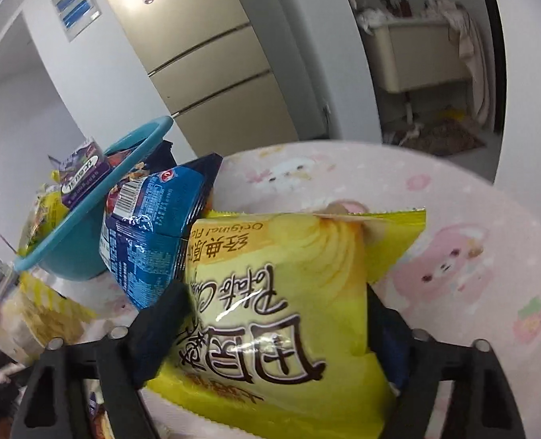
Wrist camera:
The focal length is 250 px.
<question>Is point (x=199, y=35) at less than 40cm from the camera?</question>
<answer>No</answer>
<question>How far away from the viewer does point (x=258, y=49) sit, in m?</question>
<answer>0.878m</answer>
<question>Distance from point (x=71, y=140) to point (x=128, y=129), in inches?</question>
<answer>73.3in</answer>
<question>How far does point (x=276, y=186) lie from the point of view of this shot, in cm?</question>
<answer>26.0cm</answer>
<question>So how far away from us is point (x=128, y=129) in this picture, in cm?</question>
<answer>148.8cm</answer>
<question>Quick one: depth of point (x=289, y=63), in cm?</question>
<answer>135.8cm</answer>
